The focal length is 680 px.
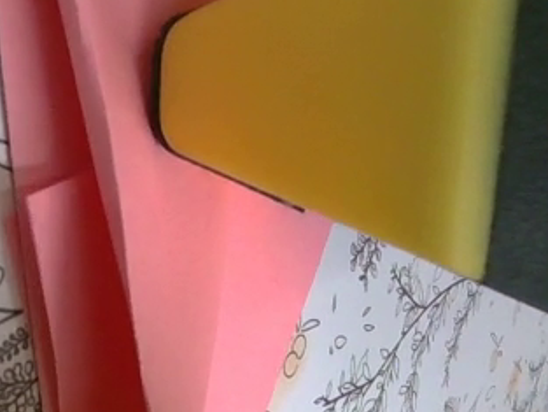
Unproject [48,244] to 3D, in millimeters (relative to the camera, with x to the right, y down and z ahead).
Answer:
(-25, 4, 73)

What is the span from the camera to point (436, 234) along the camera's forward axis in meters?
0.07

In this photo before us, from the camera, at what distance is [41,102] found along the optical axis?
0.239 feet

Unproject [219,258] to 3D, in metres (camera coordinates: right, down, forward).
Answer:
(-0.008, 0.008, 0.101)

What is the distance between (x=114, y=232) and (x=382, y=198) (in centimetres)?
3.2

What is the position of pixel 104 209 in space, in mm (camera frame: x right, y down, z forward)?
(-20, 0, 80)

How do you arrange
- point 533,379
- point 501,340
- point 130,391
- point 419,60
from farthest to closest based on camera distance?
point 533,379 → point 501,340 → point 130,391 → point 419,60

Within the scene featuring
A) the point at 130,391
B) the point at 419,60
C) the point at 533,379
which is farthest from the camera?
the point at 533,379

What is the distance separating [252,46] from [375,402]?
11.3 cm

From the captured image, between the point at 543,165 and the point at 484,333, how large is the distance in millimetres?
186

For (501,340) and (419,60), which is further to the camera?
(501,340)

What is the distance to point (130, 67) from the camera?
0.264 ft

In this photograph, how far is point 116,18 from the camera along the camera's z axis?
0.258 feet

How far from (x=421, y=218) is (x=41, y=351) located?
4.4 centimetres

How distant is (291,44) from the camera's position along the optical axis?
7.2 cm

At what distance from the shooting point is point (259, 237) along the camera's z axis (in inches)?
4.41

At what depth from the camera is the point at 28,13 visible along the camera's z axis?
7.1cm

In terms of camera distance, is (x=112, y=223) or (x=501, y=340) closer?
(x=112, y=223)

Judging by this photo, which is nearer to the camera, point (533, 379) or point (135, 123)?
point (135, 123)

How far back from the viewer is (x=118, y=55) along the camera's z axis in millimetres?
79

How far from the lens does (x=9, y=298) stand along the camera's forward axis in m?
0.07

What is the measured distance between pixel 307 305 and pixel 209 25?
0.219ft
